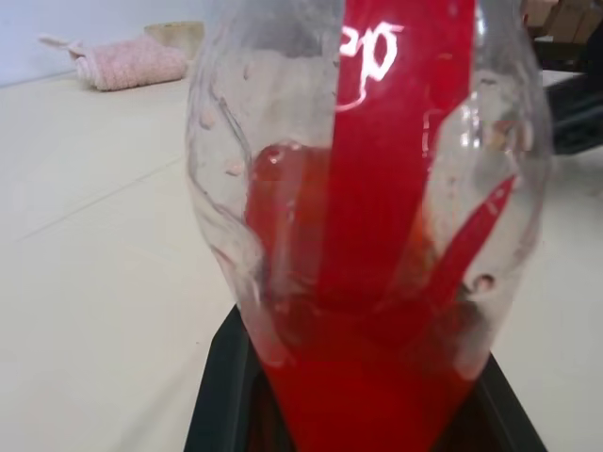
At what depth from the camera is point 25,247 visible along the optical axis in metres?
0.205

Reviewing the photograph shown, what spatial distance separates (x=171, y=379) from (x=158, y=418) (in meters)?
0.015

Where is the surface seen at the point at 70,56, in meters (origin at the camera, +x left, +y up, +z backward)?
(0.315, 0.232, -0.492)

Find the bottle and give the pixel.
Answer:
(376, 235)

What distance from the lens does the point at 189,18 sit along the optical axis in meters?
0.700

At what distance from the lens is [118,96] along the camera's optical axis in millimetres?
444

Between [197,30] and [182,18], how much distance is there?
10.8cm

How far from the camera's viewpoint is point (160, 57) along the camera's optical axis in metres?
0.491

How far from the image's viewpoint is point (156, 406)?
0.429 feet

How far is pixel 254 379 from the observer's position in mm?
61

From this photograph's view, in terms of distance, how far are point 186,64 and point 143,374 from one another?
0.478 m

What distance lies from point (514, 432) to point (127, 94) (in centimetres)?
50.6

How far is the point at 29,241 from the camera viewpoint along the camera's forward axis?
0.690 feet

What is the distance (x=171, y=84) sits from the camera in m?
0.488

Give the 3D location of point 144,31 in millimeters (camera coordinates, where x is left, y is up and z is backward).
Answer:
(265, 330, -612)
